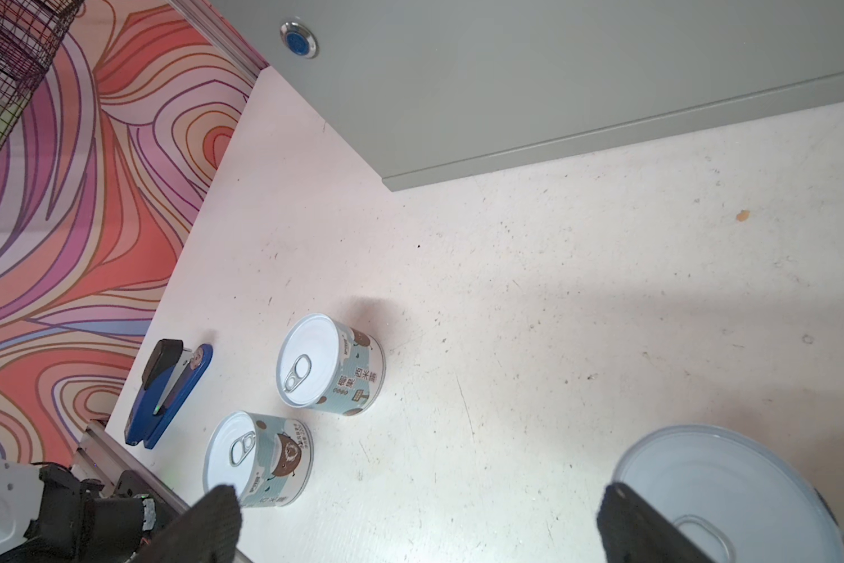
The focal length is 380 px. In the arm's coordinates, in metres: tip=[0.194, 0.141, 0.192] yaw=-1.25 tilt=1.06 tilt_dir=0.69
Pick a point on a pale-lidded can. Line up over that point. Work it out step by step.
Pale-lidded can: pixel (731, 513)
Spot straight below the gripper: (573, 500)
Error right in the picture ≈ 0.072 m
Error up in the picture ≈ -0.004 m
Picture right, in the arm's axes = (cos(yaw), sin(yaw)) = (cos(-1.25), sin(-1.25)) = (0.315, -0.949)
Picture up, in the arm's axes = (-sin(yaw), cos(yaw)) = (0.949, 0.315)
Move = error right × picture right + error up × picture up = 0.072 × (0.315, -0.949) + (-0.004) × (0.949, 0.315) = (0.019, -0.070) m
New position = tip + move = (0.194, 0.141) + (0.019, -0.070) = (0.213, 0.071) m
Length of the move = √(0.019² + (-0.070)²) = 0.073 m
Lined up before the move (within 0.02 m)? 0.073 ≥ 0.02, so no
